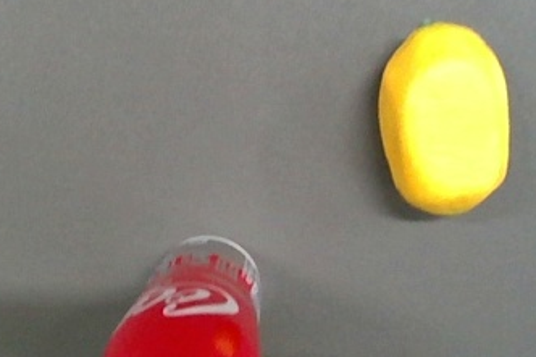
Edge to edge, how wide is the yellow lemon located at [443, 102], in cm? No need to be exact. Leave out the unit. 5
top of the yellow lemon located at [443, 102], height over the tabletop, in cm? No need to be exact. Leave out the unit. 4
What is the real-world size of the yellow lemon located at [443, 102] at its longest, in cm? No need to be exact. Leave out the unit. 8
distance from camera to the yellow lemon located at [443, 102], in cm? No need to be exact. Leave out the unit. 25
